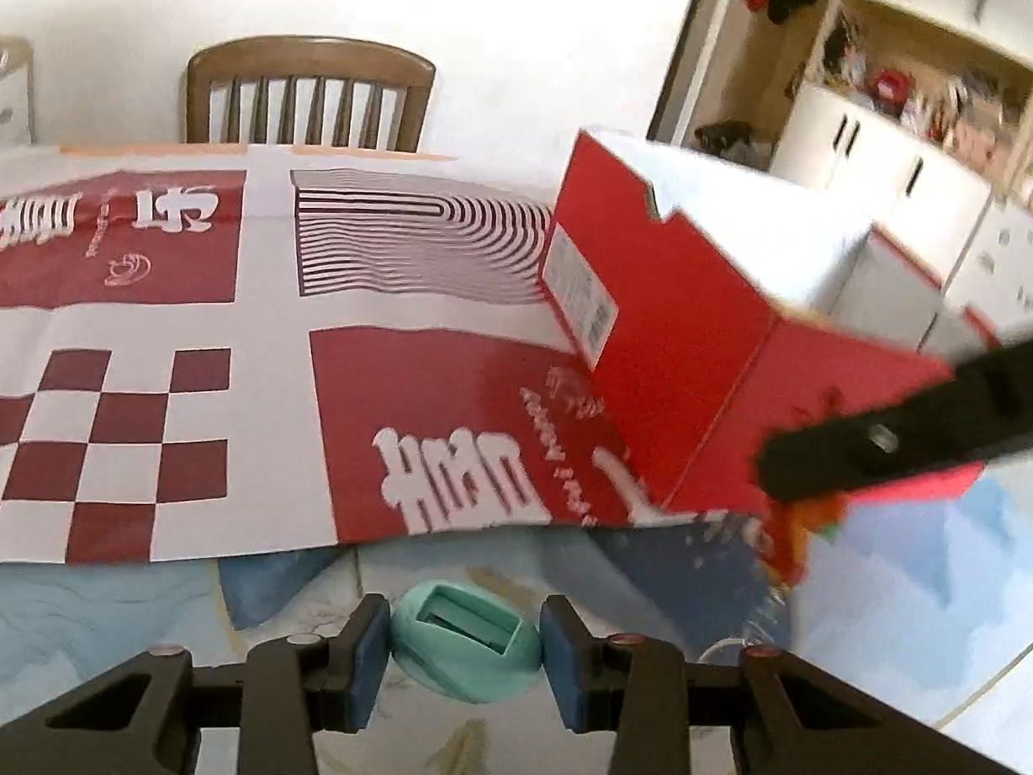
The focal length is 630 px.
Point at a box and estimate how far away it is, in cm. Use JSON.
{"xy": [674, 370], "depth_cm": 26.1}
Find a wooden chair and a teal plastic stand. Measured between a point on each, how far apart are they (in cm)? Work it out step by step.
Wooden chair: at (308, 97), depth ≈ 102.4 cm
Teal plastic stand: at (463, 644), depth ≈ 13.7 cm
Offset in the image plane ≈ 78.1 cm
Depth offset = 102.4 − 13.7 = 88.7 cm
Distance = √(offset in the image plane² + depth offset²) = √(78.1² + 88.7²) = 118.2 cm
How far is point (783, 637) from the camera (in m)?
0.235
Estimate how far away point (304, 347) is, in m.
0.298
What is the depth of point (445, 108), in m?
1.121
